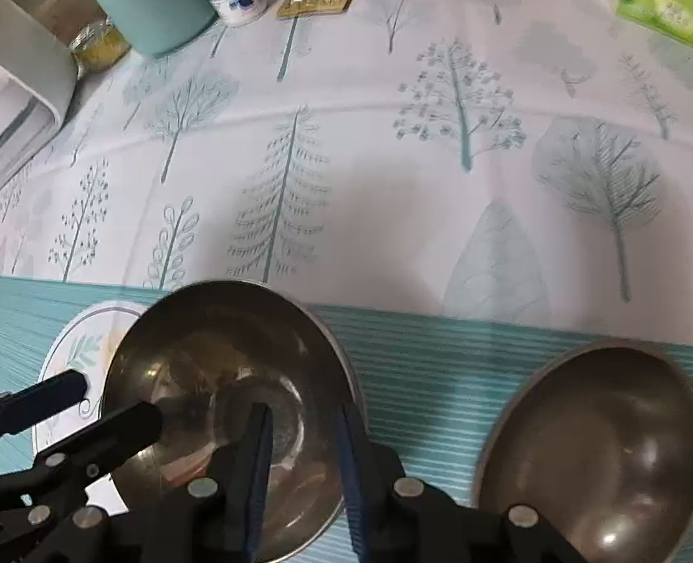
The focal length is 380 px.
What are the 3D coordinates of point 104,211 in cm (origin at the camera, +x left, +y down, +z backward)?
(21.1, -6.7, -28.5)

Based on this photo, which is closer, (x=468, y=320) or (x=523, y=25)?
(x=468, y=320)

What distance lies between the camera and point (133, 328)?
15.1cm

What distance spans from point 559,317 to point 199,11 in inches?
17.24

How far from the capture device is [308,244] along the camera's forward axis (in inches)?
8.79

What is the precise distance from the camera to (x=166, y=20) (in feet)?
1.01

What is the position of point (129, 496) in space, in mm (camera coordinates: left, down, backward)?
(95, 95, -130)

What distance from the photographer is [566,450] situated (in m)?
0.13

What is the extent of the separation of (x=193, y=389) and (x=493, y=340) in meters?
0.15

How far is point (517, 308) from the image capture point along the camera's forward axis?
0.18 meters

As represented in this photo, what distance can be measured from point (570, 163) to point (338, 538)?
254mm

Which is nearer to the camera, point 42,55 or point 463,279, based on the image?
point 463,279

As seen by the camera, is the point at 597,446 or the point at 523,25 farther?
the point at 523,25

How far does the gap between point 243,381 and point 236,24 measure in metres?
0.37

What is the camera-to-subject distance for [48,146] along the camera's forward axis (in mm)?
367

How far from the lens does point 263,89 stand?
0.28 meters

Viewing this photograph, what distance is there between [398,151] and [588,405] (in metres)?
0.18

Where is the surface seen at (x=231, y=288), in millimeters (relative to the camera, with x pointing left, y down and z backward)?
(45, 2, -145)

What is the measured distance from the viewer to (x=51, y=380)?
0.482ft

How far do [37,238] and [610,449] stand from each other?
497 millimetres

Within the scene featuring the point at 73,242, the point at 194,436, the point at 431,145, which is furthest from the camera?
the point at 73,242

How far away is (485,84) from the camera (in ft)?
0.76

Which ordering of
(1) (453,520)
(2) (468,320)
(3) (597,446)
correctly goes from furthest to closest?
1. (2) (468,320)
2. (3) (597,446)
3. (1) (453,520)
